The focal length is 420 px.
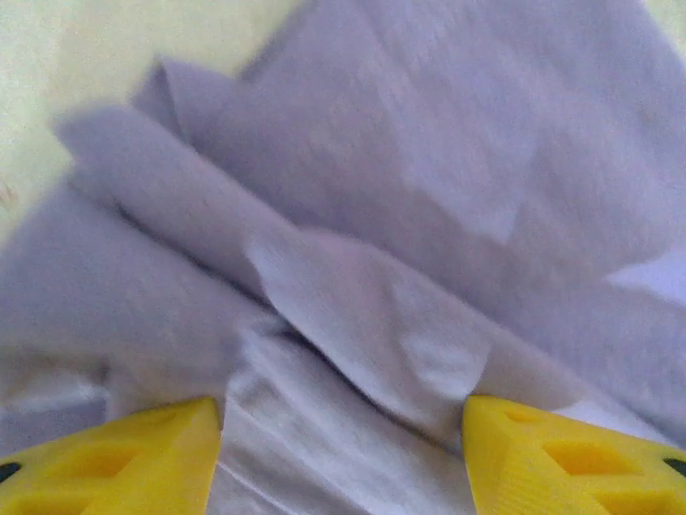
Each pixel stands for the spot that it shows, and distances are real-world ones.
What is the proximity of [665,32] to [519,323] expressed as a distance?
0.08m

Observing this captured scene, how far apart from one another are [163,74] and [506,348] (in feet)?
0.30

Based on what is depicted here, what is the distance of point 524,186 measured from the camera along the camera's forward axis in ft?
0.33

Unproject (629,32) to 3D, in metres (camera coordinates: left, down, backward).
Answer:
(-0.067, -0.052, -0.096)

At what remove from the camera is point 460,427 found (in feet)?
0.31

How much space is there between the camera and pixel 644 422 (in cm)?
10.9

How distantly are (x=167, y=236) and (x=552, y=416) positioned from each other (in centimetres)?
8.2

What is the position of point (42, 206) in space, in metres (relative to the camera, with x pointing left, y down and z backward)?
(0.060, -0.011, -0.084)

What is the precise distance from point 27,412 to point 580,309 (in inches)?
5.18

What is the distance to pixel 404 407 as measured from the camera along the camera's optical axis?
9.1cm

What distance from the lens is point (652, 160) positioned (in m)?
0.10

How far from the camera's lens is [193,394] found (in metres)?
0.09

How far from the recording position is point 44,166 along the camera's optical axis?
83 mm

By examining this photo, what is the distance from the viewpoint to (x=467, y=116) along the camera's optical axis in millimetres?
94

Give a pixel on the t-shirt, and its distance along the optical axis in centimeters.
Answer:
[429, 182], 9.6 centimeters
